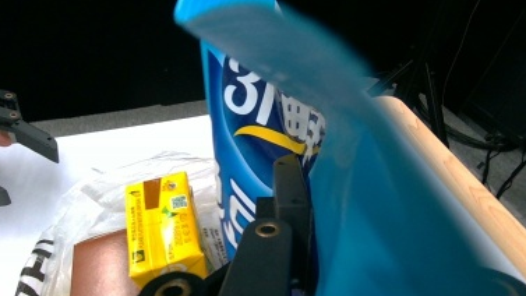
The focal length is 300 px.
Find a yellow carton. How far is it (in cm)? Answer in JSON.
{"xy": [163, 238], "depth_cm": 17.3}
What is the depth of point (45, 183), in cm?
32.8
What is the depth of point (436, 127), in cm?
129.6
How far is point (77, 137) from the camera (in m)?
0.38
